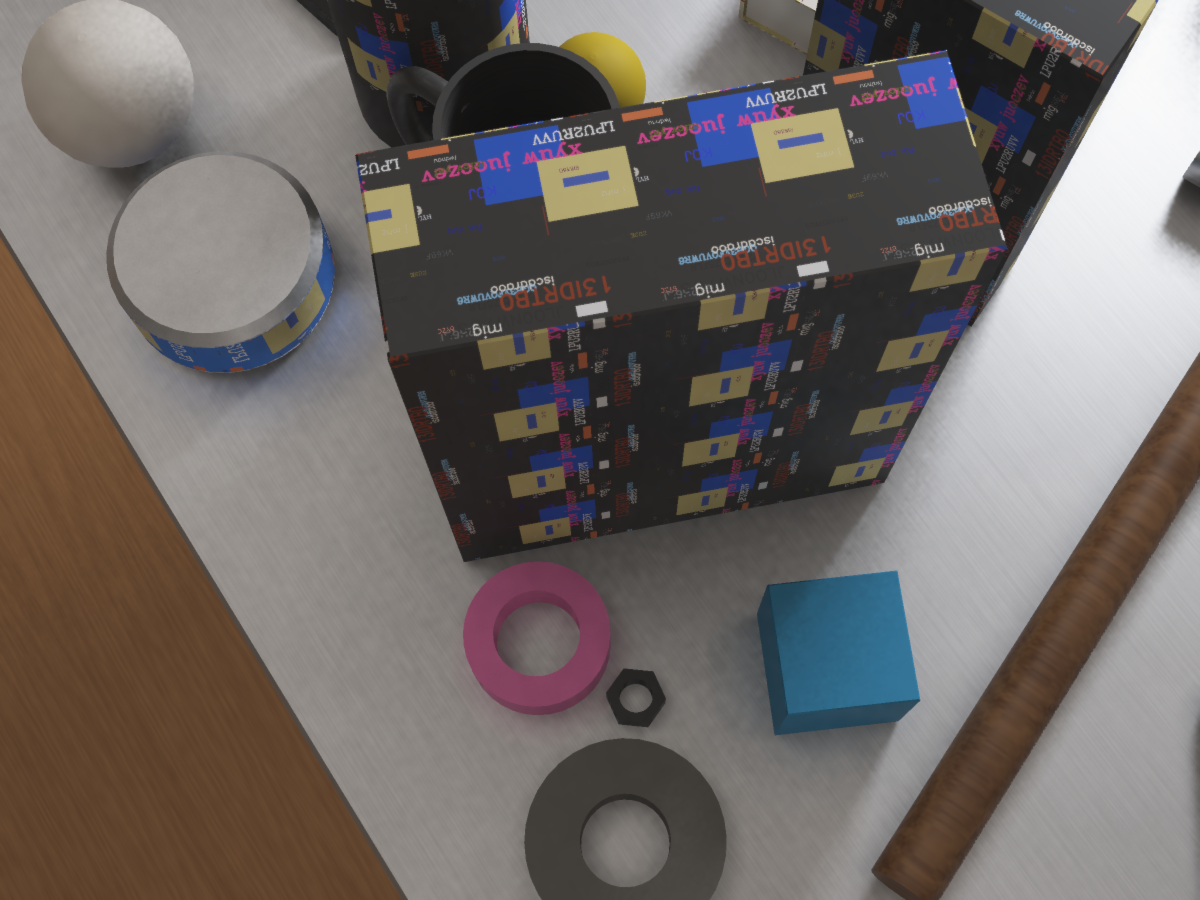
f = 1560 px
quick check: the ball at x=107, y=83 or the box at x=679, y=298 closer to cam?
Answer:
The box
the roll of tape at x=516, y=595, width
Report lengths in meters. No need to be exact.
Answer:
0.05 meters
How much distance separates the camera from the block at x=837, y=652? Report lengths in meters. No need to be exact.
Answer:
0.54 meters
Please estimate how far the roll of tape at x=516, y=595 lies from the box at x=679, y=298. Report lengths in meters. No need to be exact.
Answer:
0.20 meters
